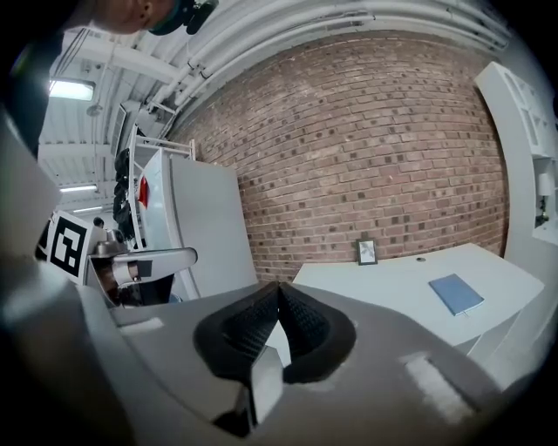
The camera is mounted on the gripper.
- depth from camera for pixel [323, 254]
Round it. Don't use digits.
- eighty centimetres
- In this image, is pixel [244, 245] over 200 centimetres away from the camera? Yes or no?
- no
- How far apart are pixel [248, 259] and the desk at [393, 283] in real space, point to point? Round it. Don't use digits.
- eighty-eight centimetres
- The desk at [393, 283] and pixel [248, 259]: which one is nearer to the camera?
- the desk at [393, 283]
